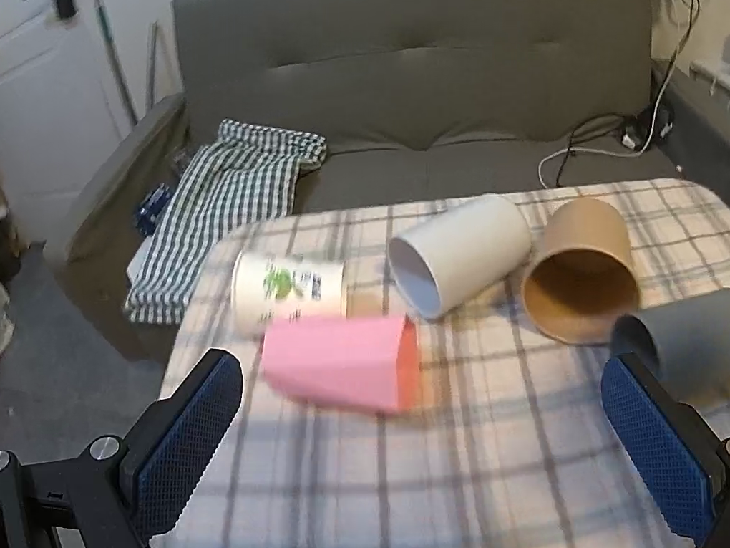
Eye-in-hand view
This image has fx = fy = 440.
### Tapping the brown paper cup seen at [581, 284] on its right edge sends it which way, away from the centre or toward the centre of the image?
Toward the centre.

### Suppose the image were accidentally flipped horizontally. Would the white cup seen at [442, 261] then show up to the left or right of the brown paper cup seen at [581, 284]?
Right.

